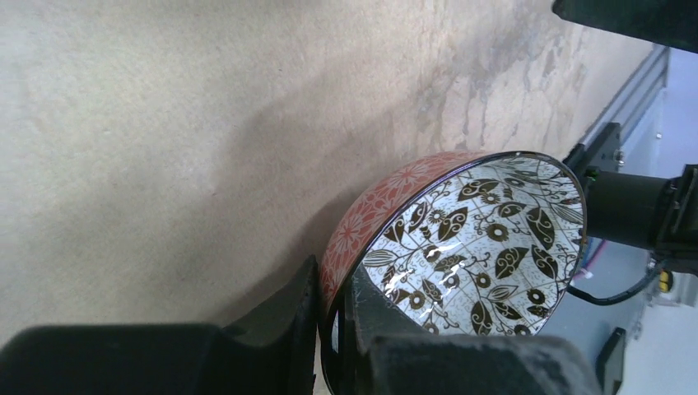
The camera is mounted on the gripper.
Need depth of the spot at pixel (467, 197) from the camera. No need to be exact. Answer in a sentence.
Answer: The spot at pixel (467, 197) sits 16 centimetres from the camera.
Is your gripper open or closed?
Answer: Your gripper is closed on the rim of the bowl.
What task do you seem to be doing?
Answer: You seem to be picking up or moving a patterned bowl.
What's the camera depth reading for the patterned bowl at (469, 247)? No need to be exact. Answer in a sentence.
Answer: Measured from the camera, the patterned bowl at (469, 247) is 17 centimetres away.
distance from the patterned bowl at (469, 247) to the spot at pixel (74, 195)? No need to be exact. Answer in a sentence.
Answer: The real-world distance between the patterned bowl at (469, 247) and the spot at pixel (74, 195) is approximately 16 centimetres.
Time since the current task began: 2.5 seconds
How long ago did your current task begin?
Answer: 2.5 seconds ago
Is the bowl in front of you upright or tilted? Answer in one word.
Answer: Tilted
